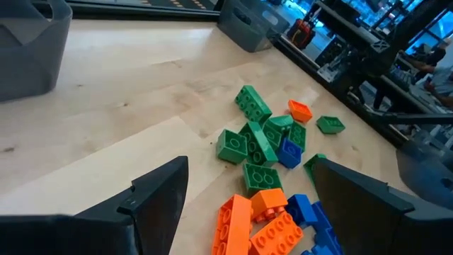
### how much left or right till im lined up with the small blue block at pixel 290,151
A rough figure will do. Tell me briefly.
It comes to 8 cm to the right.

### Is the orange block at pixel 233,229 beyond where the jaws end up after a 9 cm advance along their pointing direction?
no

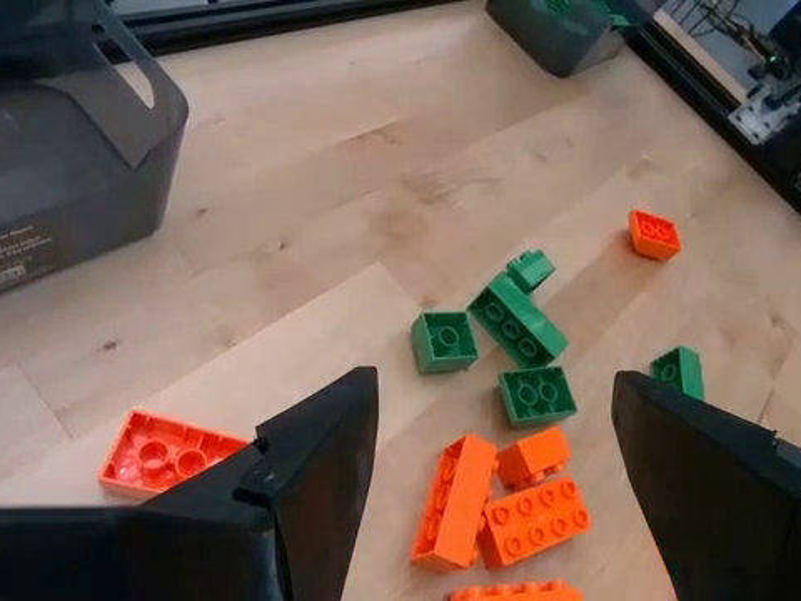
### how much left or right till im lined up with the orange block at pixel 444,548
A rough figure will do. Tell me briefly.
It comes to 1 cm to the left.

### Is the orange brick at pixel 533,459 beyond where the jaws end up after a 30 cm advance along their pointing direction?
no

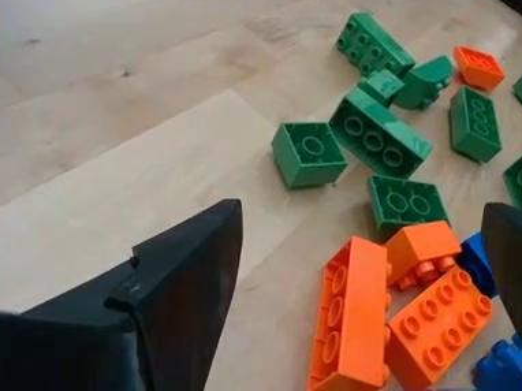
### how much left or right till im lined up with the orange block at pixel 436,324
A rough figure will do. Tell me briefly.
It comes to 5 cm to the right.

### Is the blue block at pixel 473,261 beyond where the jaws end up after a 5 cm advance along their pointing direction?
yes

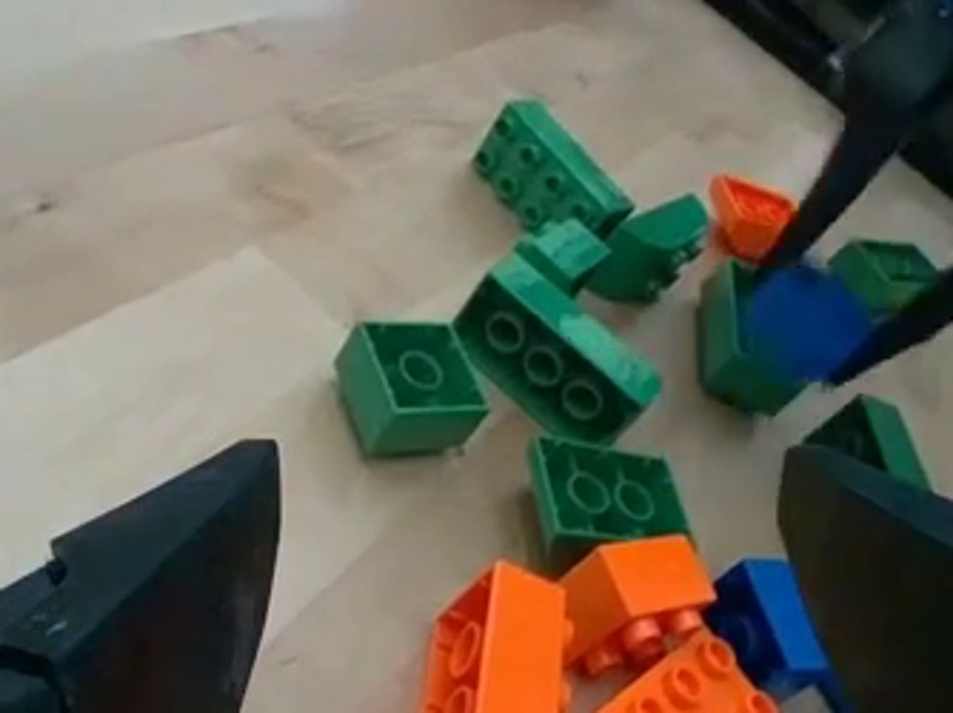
### how much left or right till im lined up with the small blue block at pixel 806,315
A rough figure will do. Tell me briefly.
It comes to 10 cm to the right.

### Is the small blue block at pixel 806,315 beyond where the jaws end up after a 30 cm advance along their pointing direction?
no

